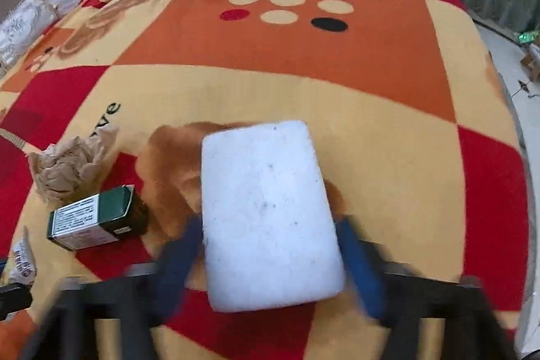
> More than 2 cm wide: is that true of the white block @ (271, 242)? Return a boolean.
True
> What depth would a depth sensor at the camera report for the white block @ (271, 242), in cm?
I'd say 9.6 cm.
